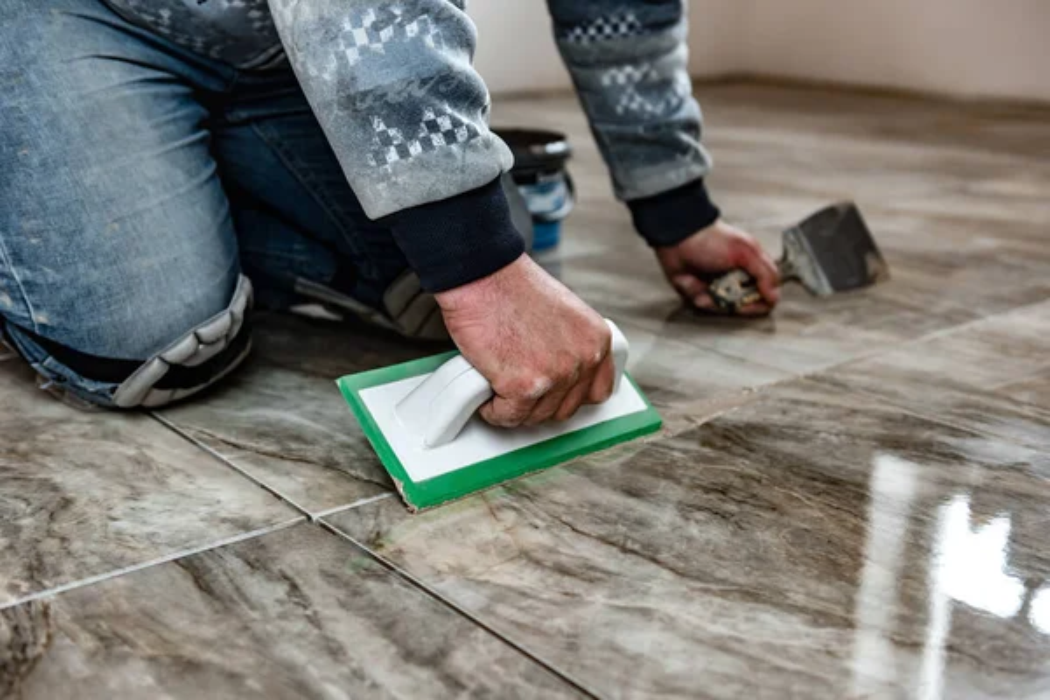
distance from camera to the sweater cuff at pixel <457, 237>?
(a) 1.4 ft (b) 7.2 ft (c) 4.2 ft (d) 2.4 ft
c
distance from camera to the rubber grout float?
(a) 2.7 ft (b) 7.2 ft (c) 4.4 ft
c
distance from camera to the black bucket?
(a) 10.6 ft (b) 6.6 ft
b
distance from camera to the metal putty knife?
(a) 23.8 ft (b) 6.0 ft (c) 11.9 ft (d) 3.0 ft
b
